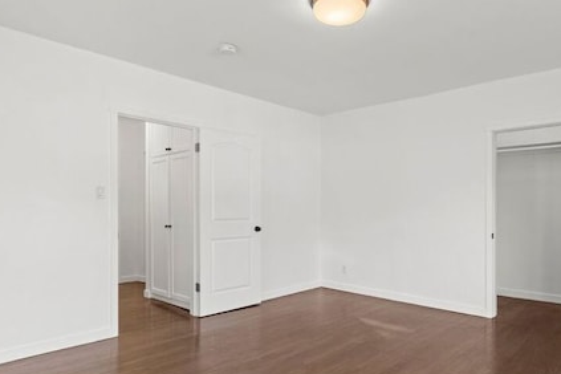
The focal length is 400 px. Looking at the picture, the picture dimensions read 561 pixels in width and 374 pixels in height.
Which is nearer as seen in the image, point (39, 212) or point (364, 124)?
point (39, 212)

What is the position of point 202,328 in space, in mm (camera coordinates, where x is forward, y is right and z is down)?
(4182, -790, 1463)

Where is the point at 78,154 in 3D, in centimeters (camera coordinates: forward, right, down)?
(383, -178, -28)

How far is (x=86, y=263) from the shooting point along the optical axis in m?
3.83

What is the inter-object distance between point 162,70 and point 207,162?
1069mm

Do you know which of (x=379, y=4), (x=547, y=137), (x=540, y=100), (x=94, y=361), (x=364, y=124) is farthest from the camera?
(x=364, y=124)

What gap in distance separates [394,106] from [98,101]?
3.46 meters

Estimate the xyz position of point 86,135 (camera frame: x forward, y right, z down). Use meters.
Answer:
(3.88, -1.73, -0.45)

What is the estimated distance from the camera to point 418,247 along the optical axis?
4925mm

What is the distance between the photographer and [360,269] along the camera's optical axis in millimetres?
5579

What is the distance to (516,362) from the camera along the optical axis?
295 centimetres

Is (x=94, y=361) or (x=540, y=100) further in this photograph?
(x=540, y=100)

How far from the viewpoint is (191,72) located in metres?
4.37

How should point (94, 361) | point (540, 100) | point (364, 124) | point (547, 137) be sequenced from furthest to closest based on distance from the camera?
point (364, 124), point (547, 137), point (540, 100), point (94, 361)

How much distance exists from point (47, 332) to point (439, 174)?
4.32 meters

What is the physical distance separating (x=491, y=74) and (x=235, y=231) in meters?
3.39

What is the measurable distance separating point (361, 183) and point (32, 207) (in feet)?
12.5

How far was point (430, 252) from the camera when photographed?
15.7 ft

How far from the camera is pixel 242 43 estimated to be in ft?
11.8

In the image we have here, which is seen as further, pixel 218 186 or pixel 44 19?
pixel 218 186

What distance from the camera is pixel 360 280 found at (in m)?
5.57

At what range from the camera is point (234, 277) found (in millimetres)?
4931

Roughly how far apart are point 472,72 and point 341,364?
3.16m
